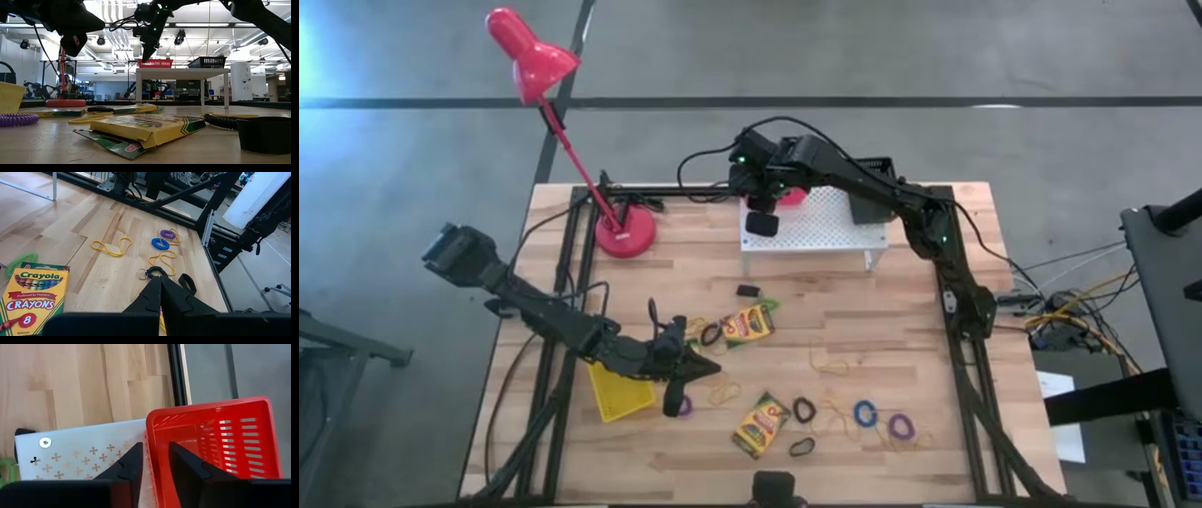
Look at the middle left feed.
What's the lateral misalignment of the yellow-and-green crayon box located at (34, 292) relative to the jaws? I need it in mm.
169 millimeters left, approximately.
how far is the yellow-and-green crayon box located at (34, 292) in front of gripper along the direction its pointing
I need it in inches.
About 3.1 inches.
